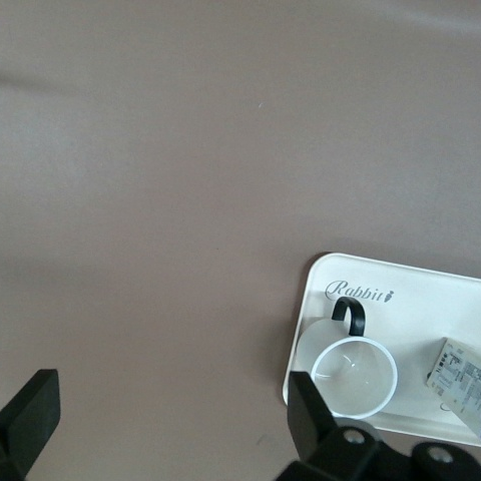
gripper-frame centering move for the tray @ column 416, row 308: 0.294 m right, then 0.050 m down
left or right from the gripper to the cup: right
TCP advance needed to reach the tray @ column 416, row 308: 0.334 m
